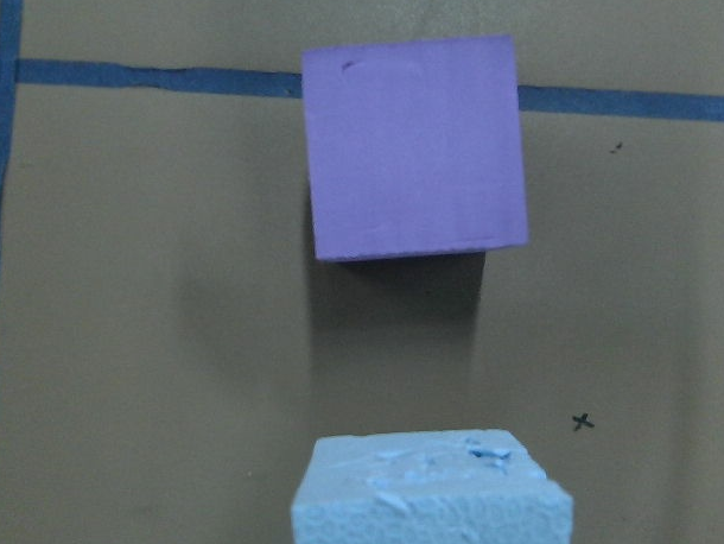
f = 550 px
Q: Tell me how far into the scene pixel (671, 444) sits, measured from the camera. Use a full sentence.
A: Pixel (671, 444) is at a depth of 0.211 m.
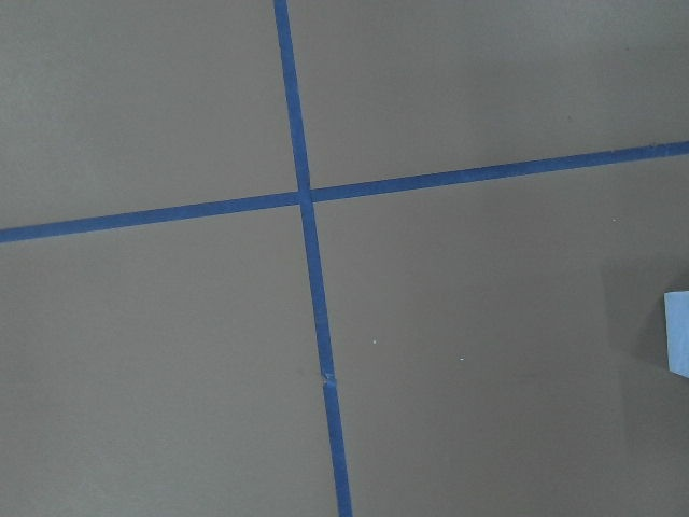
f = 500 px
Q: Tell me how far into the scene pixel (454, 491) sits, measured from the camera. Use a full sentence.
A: Pixel (454, 491) is at a depth of 0.372 m.
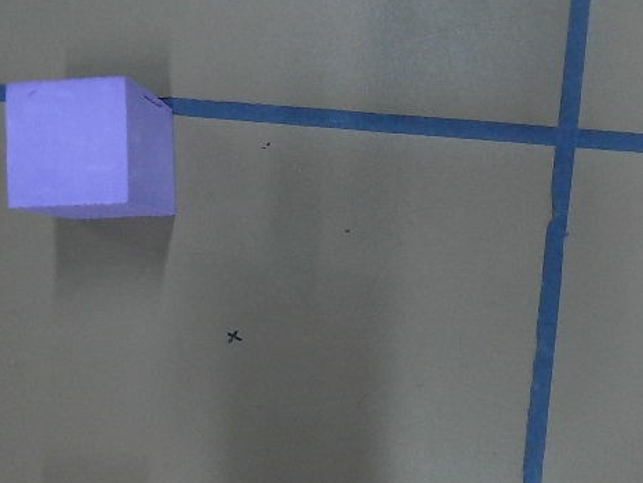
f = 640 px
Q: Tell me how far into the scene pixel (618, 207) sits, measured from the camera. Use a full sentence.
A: Pixel (618, 207) is at a depth of 0.327 m.
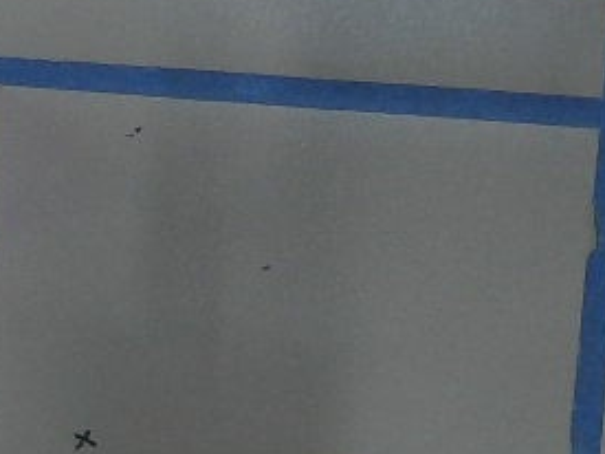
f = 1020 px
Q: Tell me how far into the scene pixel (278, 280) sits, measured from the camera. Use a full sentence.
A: Pixel (278, 280) is at a depth of 0.342 m.
